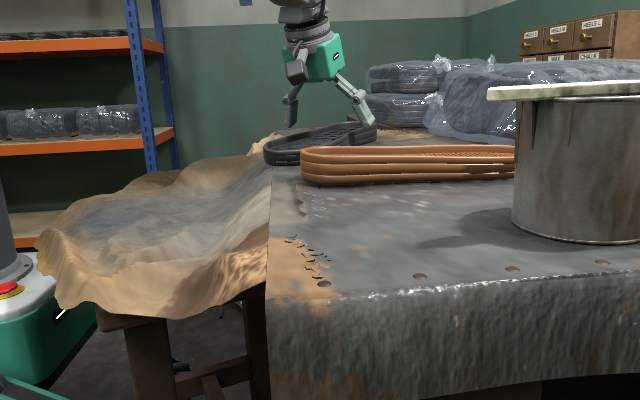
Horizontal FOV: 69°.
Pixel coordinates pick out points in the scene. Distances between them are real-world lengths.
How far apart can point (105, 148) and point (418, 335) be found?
1.822 meters

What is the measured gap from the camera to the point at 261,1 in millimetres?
2116

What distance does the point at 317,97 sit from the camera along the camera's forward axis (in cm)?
224.3

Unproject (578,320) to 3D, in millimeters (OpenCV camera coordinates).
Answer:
(142, 66, 254)

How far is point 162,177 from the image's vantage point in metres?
0.772

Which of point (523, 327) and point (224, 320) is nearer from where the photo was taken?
point (523, 327)

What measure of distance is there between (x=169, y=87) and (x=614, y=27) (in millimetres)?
1769

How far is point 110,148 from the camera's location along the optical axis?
181.2 centimetres

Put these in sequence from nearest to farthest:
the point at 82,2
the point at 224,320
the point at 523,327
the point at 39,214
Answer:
1. the point at 523,327
2. the point at 224,320
3. the point at 82,2
4. the point at 39,214

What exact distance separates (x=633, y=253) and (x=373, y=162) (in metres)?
0.242

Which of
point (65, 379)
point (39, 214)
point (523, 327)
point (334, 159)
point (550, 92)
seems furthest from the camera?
point (39, 214)

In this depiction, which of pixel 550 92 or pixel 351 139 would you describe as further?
pixel 351 139

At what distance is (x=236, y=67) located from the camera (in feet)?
7.138

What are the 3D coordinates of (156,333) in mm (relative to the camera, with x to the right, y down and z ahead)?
(-145, 119, 413)

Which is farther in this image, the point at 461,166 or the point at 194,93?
the point at 194,93

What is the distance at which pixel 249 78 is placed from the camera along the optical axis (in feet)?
7.195

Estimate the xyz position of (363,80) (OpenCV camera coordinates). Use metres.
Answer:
(0.210, -0.576, 2.242)

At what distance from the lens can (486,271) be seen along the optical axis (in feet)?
0.855

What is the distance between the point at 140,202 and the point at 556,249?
1.792 feet

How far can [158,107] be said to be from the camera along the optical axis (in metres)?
2.190

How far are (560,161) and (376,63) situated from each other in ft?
6.697

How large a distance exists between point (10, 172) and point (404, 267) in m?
2.464

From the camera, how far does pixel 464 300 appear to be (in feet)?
0.804
